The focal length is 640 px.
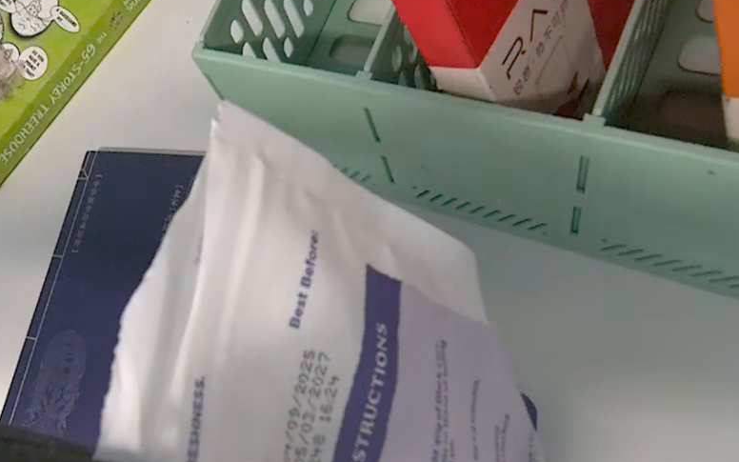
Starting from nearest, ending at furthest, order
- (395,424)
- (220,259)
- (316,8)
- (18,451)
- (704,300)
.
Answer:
(18,451), (220,259), (395,424), (704,300), (316,8)

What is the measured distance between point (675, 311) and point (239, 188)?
8.97 inches

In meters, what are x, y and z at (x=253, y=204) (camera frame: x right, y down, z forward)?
(-0.022, -0.005, 0.122)

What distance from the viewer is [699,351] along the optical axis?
286mm

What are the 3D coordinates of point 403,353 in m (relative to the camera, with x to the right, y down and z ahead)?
(0.006, 0.025, 0.142)

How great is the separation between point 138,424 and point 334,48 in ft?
1.00

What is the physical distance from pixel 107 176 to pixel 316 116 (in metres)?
0.16

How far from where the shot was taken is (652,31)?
29.0 centimetres

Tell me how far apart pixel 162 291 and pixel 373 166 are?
0.695ft

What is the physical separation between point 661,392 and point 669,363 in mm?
12

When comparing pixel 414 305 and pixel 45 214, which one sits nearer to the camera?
pixel 414 305

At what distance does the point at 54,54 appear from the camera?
0.40 meters

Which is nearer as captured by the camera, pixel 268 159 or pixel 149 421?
pixel 149 421

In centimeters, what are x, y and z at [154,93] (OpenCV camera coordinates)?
(-13.9, -8.3, 40.5)

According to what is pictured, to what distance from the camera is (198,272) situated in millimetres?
112

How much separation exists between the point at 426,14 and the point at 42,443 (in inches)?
6.97

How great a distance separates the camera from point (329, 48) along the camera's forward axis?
0.38 meters

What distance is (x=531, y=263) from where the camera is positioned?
1.028 feet

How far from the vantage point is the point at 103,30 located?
0.41 m

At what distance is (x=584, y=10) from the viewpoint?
27.6cm

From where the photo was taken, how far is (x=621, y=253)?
0.29m

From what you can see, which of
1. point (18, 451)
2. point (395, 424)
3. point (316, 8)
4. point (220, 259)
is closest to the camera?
point (18, 451)
